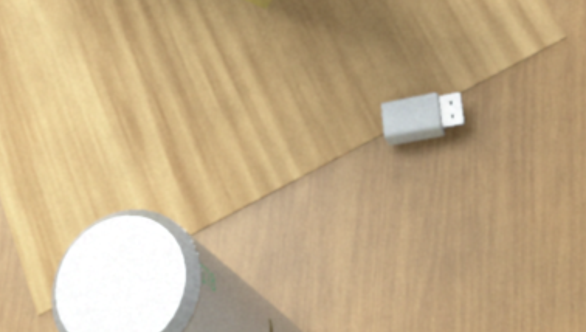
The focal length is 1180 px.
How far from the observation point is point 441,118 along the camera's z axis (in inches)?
19.58

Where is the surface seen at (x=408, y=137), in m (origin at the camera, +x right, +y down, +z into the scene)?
(0.048, -0.012, 0.500)

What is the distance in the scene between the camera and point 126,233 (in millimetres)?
377

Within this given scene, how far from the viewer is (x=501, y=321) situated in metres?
0.47

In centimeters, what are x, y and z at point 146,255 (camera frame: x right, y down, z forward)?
(-4.7, 2.8, 37.2)

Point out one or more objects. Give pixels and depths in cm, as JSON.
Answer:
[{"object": "can", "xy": [180, 325], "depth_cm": 36.2}, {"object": "plug", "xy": [420, 117], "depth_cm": 49.8}]

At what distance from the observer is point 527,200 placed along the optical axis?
48.2 cm

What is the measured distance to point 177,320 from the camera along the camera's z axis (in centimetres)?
36.2

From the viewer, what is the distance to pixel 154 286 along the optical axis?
1.204 feet

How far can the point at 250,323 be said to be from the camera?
40.8 cm

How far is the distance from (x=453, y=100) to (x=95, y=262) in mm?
189

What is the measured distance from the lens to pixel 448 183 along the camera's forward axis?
0.49m
